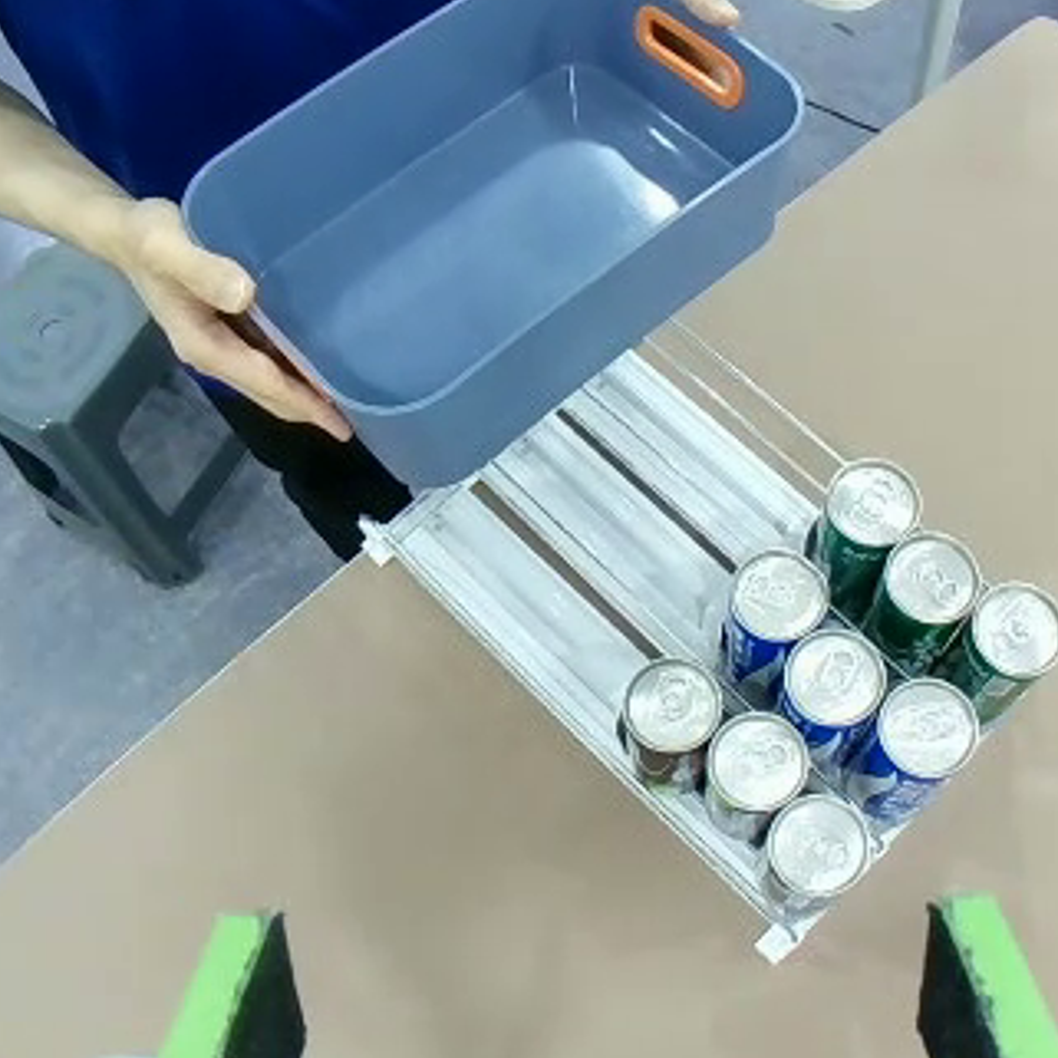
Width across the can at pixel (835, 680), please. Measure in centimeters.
Approximately 5.2 cm.

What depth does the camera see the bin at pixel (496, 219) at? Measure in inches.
About 25.3 in from the camera.

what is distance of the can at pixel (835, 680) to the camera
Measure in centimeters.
Roughly 59.1 cm from the viewpoint.

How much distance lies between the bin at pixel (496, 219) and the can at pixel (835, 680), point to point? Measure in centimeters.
~31.1 cm

